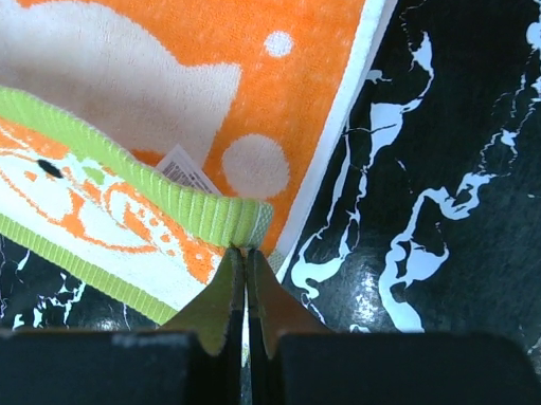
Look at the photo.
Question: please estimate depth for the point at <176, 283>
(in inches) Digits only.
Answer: 8.6

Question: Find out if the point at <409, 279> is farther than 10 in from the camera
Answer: No

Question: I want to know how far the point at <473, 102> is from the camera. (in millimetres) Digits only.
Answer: 162

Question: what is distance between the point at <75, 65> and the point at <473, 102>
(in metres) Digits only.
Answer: 0.184

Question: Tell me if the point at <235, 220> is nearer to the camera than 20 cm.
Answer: Yes

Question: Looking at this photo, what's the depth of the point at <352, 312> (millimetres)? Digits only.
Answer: 195

